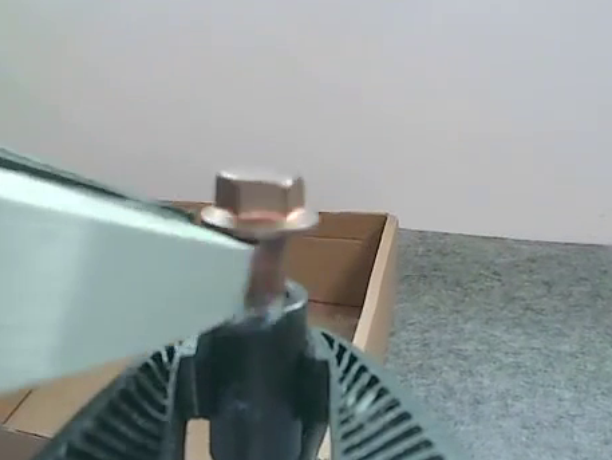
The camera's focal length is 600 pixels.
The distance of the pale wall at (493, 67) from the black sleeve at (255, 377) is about 13.4 in.
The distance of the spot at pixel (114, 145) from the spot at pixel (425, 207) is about 10.3 in.
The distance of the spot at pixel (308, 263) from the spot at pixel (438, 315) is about 3.4 in.
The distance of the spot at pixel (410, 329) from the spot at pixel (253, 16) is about 9.4 in.
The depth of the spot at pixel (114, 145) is 20.1 in.
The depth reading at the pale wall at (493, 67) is 15.5 in.
